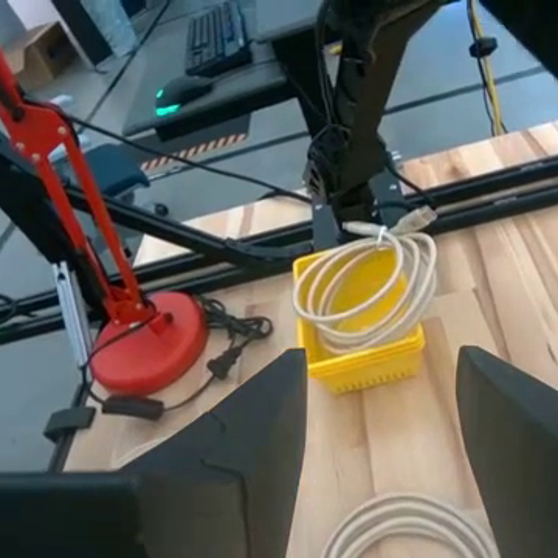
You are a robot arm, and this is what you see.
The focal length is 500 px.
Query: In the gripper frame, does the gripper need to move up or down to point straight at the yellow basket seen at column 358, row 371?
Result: In the gripper's own frame, the vertical direction toward the yellow basket seen at column 358, row 371 is down.
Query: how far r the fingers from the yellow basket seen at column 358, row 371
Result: The gap between the jaw tips and the yellow basket seen at column 358, row 371 is about 36.7 centimetres.
